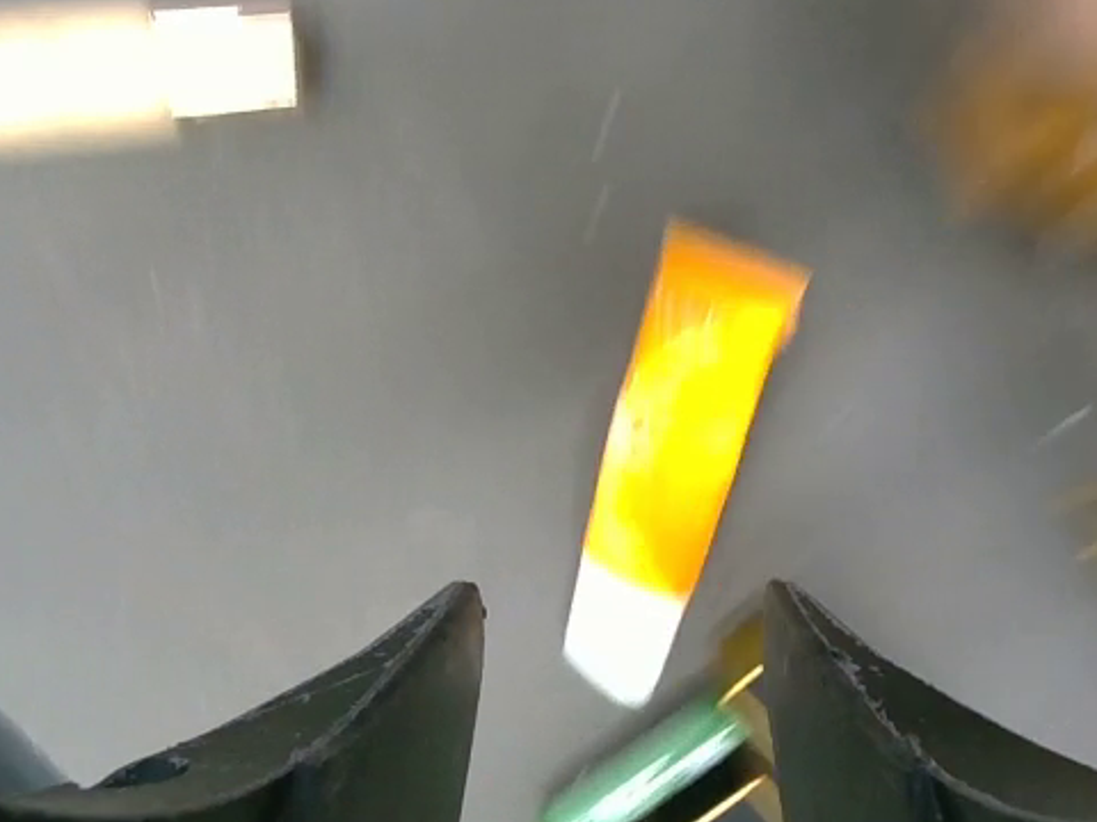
Input: Does a push to the right in the image carry the cream slim tube at (46, 74) toward or away from the orange-white tube at (718, 323)?
A: away from
B: toward
Output: B
Input: In a selfie-style mirrored version of this photo, is the orange-white tube at (718, 323) on the left side?
A: no
B: yes
Output: B
Input: Which of the cream slim tube at (46, 74) or the orange-white tube at (718, 323) would a wiper moving upward from the image's bottom border reach sooner?
A: the orange-white tube
B: the cream slim tube
Output: A
Input: In image coordinates where y increases downward, which object has the bigger y value: the cream slim tube at (46, 74) or the orange-white tube at (718, 323)?
A: the cream slim tube
B: the orange-white tube
Output: B
